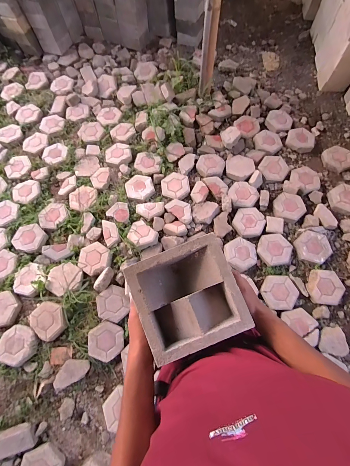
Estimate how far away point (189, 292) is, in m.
0.440
